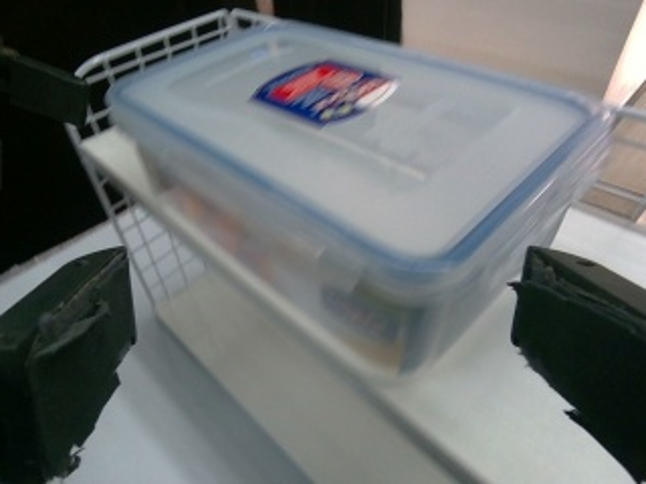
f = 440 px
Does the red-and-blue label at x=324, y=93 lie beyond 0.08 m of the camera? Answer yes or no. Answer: yes
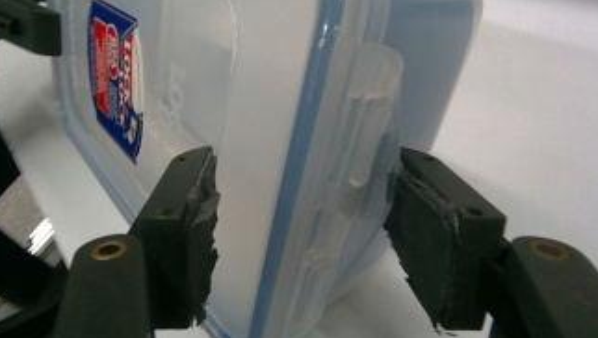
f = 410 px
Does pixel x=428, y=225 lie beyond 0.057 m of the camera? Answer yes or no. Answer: yes
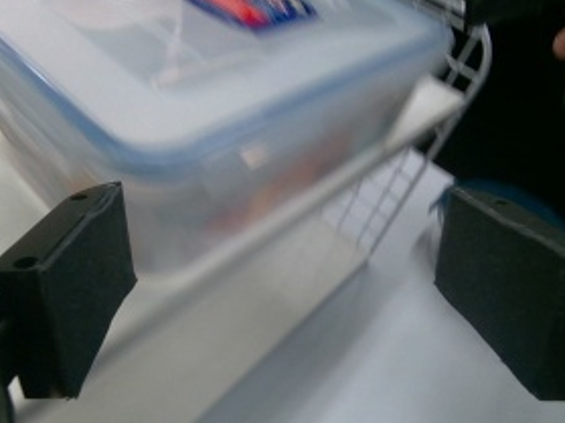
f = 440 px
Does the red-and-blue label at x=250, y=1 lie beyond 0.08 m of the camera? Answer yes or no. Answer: yes
